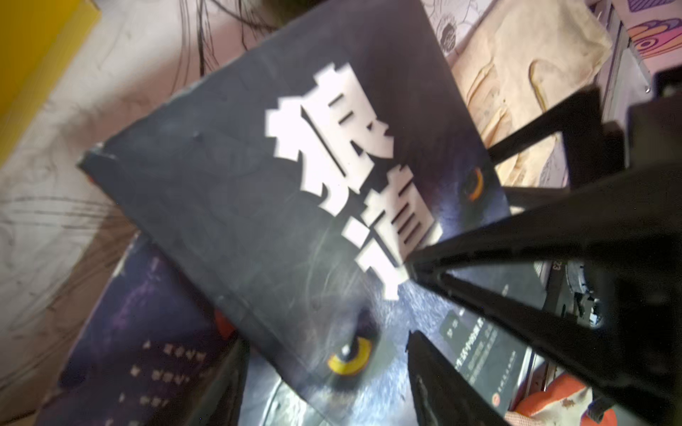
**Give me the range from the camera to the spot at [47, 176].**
The spot at [47, 176] is at a depth of 9.4 cm.

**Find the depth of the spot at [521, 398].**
Looking through the camera, the spot at [521, 398] is about 22.1 cm away.

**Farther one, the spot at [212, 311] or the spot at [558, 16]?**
Comparing the spot at [558, 16] and the spot at [212, 311], the more distant object is the spot at [558, 16].

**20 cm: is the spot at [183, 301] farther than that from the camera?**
no

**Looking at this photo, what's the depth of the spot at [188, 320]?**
The spot at [188, 320] lies at roughly 8.6 cm from the camera.

